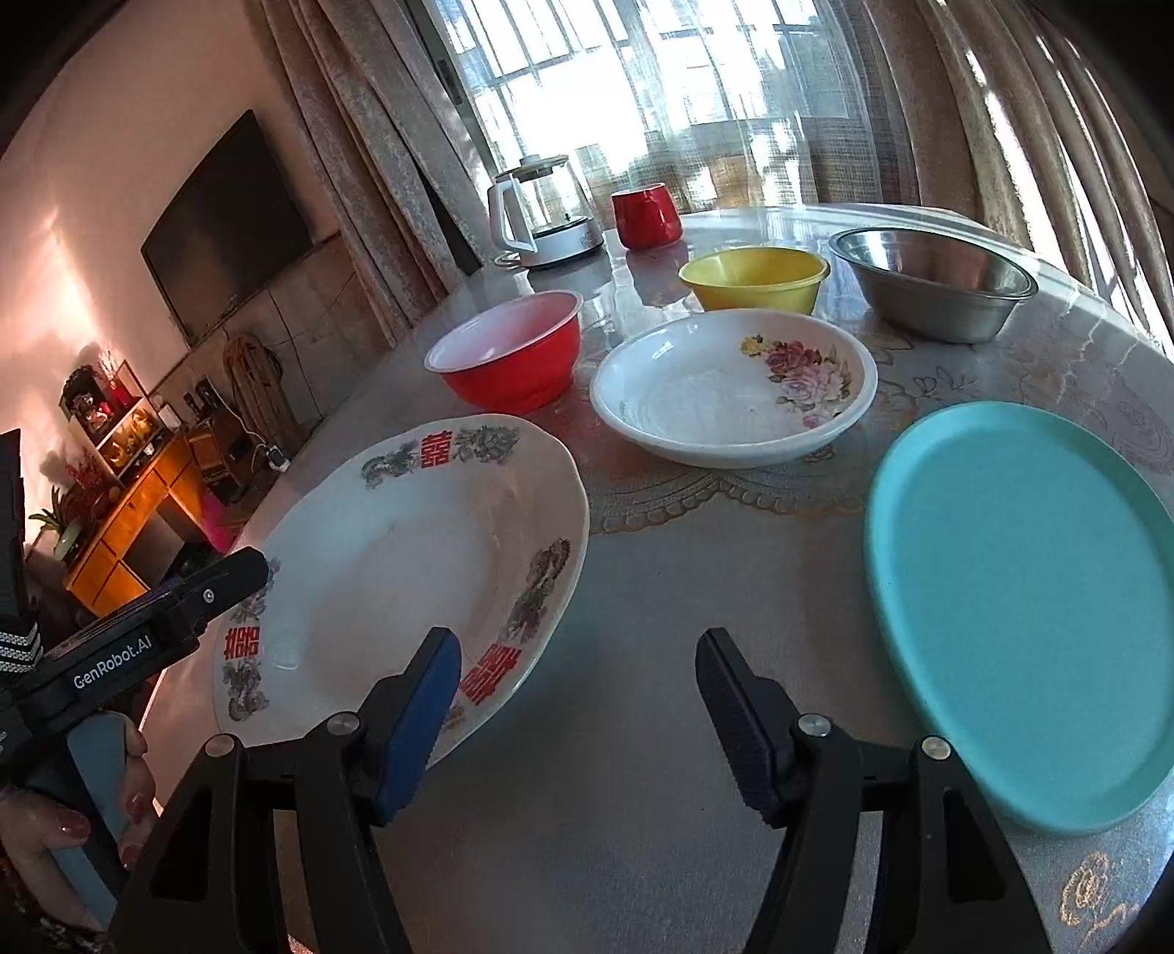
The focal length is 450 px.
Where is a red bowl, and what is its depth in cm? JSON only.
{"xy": [511, 359], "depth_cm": 24.3}
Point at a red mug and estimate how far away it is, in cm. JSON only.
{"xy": [646, 213], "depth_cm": 48.5}
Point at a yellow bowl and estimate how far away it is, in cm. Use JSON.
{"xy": [723, 289], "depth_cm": 25.8}
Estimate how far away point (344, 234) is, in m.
0.94
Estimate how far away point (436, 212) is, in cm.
85.3
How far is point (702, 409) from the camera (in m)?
0.23
